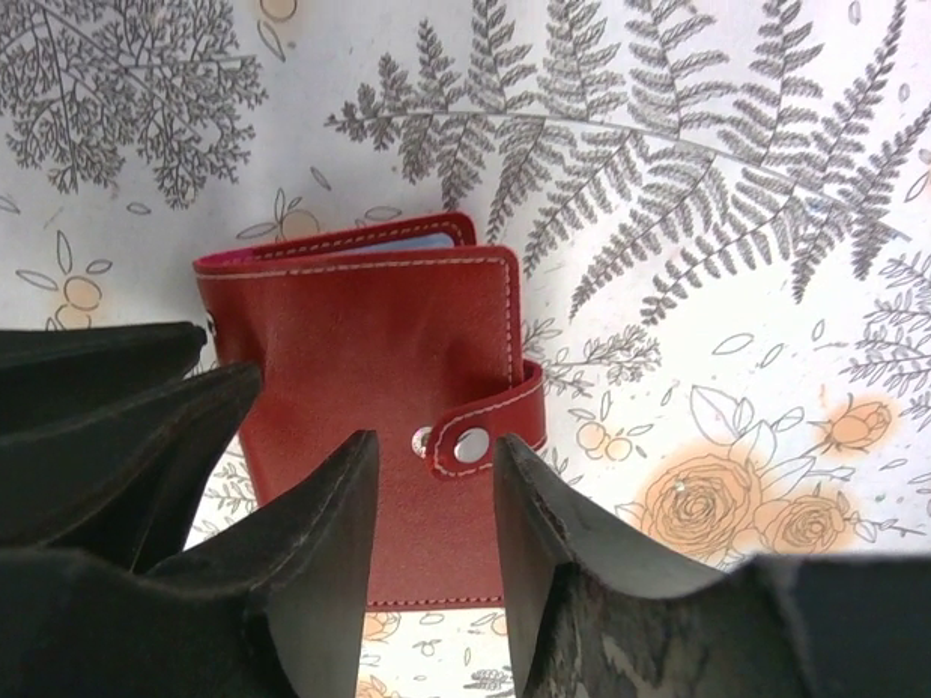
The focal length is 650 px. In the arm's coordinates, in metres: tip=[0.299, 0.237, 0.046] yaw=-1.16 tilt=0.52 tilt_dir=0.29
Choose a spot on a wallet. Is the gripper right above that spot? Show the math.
Wallet: at (367, 312)
Where the gripper would land: (429, 411)
Error right in the picture ≈ -0.015 m
Error up in the picture ≈ 0.026 m
Picture right, in the arm's axes = (cos(yaw), sin(yaw)) = (cos(-1.16), sin(-1.16)) = (0.399, -0.917)
Picture up, in the arm's axes = (-sin(yaw), cos(yaw)) = (0.917, 0.399)
Move = error right × picture right + error up × picture up = -0.015 × (0.399, -0.917) + 0.026 × (0.917, 0.399) = (0.018, 0.024) m
New position = tip + move = (0.299, 0.237) + (0.018, 0.024) = (0.317, 0.261) m
Length of the move = √(0.018² + 0.024²) = 0.030 m
Lined up (within 0.02 m)? 0.030 ≥ 0.02, so no
